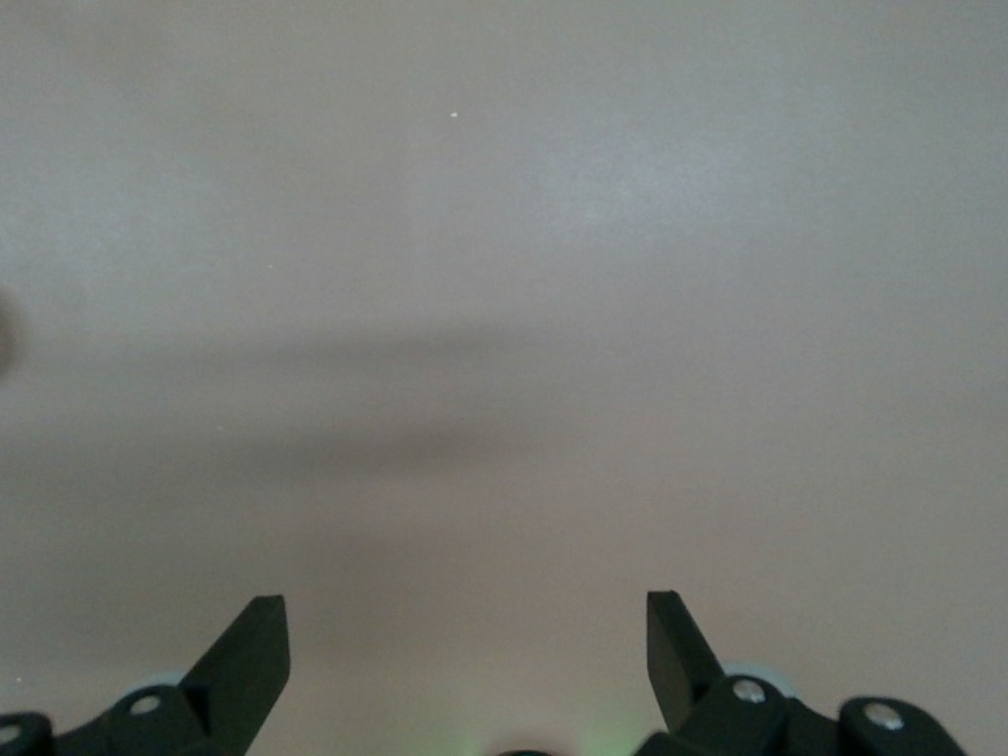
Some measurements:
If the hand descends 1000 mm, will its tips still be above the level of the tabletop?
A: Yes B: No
B
